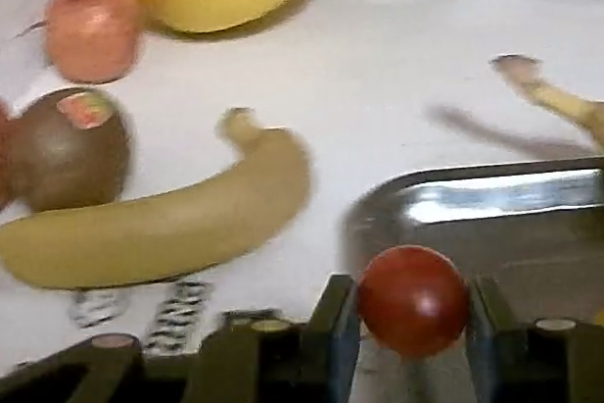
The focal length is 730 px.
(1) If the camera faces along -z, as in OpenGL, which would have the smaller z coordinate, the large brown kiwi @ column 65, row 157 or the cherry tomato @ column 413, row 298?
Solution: the large brown kiwi
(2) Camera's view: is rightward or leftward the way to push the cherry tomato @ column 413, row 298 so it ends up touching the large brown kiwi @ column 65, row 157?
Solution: leftward
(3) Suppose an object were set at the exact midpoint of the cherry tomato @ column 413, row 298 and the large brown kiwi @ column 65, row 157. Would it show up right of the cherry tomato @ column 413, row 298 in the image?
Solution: no
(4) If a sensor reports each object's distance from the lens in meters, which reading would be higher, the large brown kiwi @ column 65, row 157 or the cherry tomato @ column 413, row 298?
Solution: the large brown kiwi
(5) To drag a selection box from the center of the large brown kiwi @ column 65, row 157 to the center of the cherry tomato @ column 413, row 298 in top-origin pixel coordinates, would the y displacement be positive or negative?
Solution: positive
